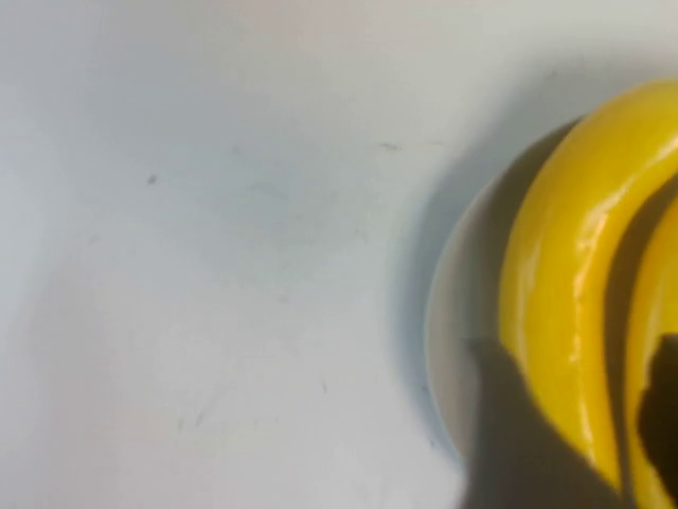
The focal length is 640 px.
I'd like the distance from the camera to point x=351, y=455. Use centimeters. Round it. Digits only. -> 30
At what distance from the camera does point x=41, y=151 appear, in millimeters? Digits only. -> 351
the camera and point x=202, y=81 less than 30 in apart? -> Yep
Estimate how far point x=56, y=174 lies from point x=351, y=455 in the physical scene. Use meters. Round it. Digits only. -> 0.21
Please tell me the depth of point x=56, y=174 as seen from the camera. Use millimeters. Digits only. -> 347
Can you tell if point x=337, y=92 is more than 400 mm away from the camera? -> Nope
